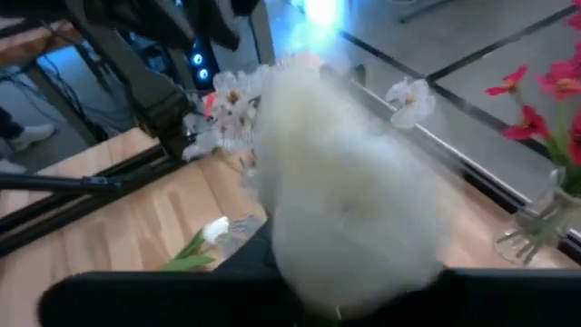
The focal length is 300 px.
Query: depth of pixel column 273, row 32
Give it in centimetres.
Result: 273.4
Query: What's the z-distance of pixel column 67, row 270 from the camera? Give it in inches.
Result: 17.9
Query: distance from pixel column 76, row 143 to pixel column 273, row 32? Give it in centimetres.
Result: 185.0
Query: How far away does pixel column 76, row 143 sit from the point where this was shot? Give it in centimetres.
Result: 200.0
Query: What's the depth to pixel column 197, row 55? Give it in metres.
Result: 2.035
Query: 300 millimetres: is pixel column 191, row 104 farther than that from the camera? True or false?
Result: true
